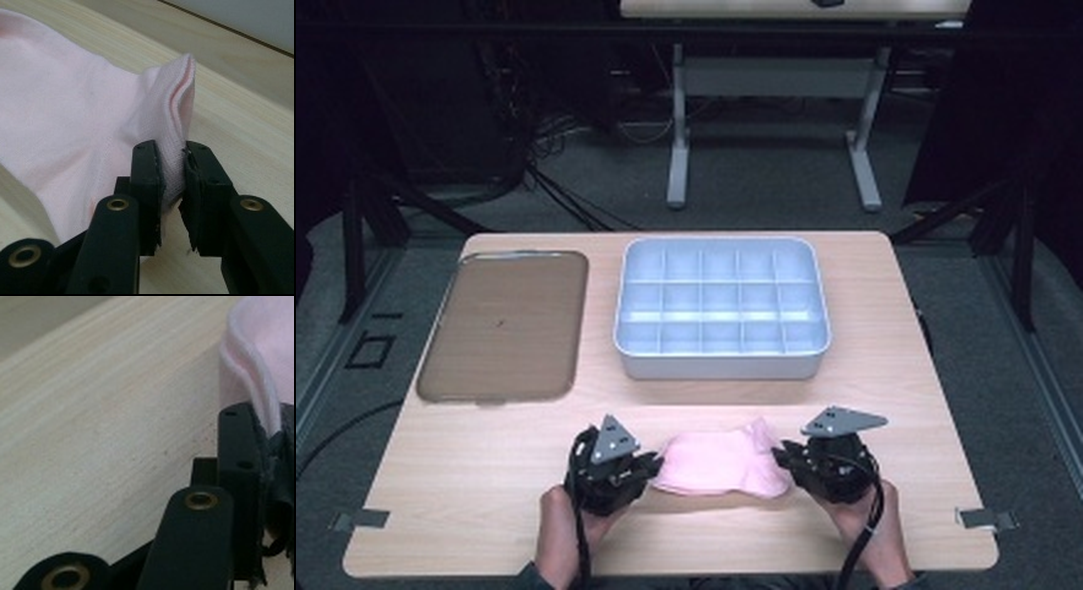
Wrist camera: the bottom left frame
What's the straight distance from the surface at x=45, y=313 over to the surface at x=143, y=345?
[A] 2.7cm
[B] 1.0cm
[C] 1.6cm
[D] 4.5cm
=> [D] 4.5cm
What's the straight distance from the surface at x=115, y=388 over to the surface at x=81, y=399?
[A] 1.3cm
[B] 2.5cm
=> [A] 1.3cm
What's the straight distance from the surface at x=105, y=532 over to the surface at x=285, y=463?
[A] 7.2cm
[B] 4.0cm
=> [A] 7.2cm
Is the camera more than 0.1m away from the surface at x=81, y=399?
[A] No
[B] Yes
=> [B] Yes
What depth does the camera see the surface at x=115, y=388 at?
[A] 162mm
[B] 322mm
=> [A] 162mm
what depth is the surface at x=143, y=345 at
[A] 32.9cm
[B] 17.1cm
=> [B] 17.1cm
